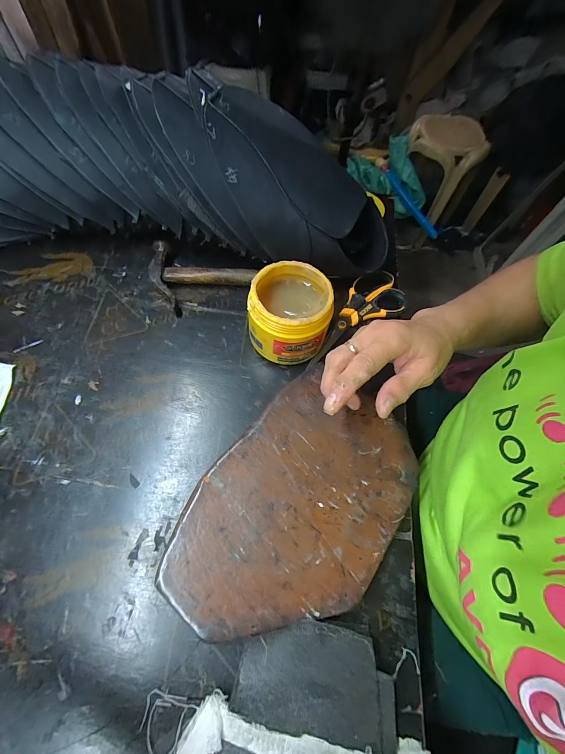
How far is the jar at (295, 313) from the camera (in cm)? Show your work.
Endpoints: (286, 260), (286, 365)
Actual span ≈ 12.4 cm
Span in the image = 365 − 260 = 105 px
Focal length ≈ 310 px
Distance = focal length × actual span / span in the image = 310 × 12.4 / 105 = 36.6 cm
